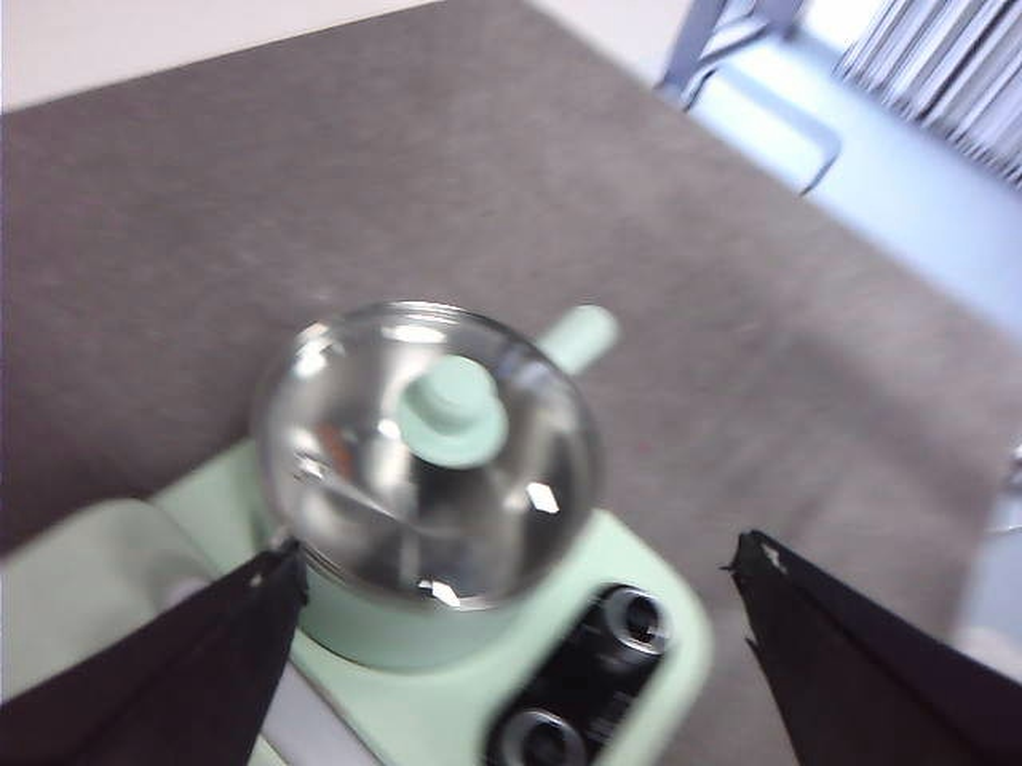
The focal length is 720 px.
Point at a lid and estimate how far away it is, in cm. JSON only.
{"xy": [431, 450], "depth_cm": 30.4}
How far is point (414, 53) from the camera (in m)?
0.776
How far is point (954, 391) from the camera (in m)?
0.679
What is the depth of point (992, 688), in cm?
7.5
